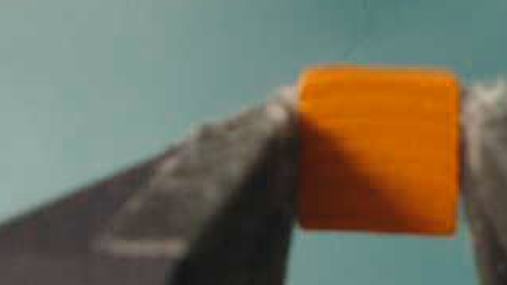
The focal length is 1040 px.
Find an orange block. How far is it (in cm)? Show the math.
Pixel: (379, 128)
Edges: (376, 231), (382, 69)
Span in pixels = √((382 - 376)² + (231 - 69)²) = 162 px
True span ≈ 2.3 cm
Depth = focal length × true span / span in pixels = 1040 × 2.3 / 162 = 14.8 cm
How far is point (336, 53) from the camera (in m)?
0.316
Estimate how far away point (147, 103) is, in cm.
31.3
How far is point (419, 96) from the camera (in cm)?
14.5
